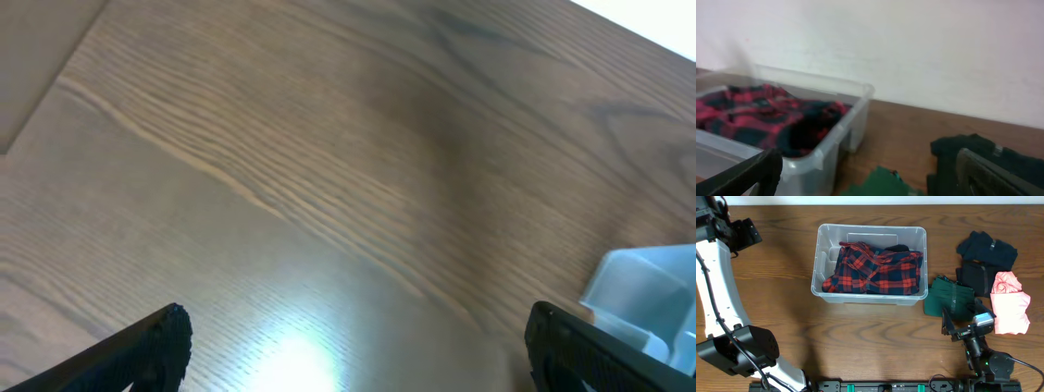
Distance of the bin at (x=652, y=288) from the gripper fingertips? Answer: The distance separating the bin at (x=652, y=288) from the fingertips is 0.380 m.
